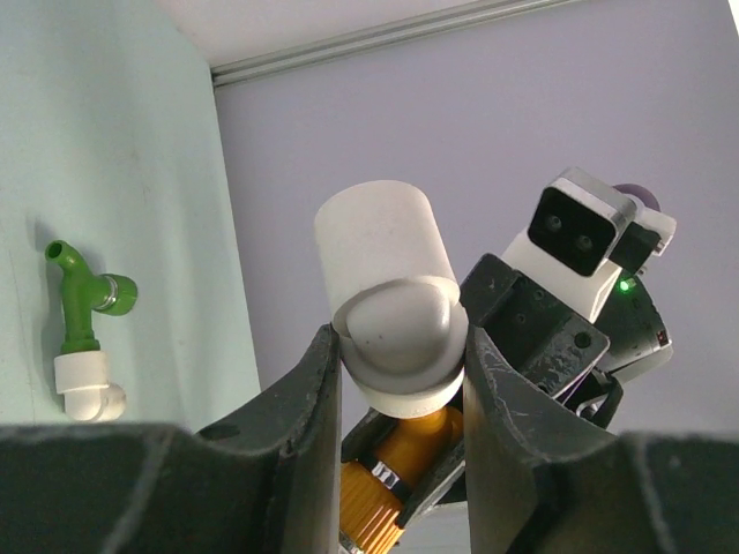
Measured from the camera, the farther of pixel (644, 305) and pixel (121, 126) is pixel (121, 126).
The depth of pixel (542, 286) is 0.26 m.
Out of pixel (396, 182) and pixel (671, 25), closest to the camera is pixel (396, 182).
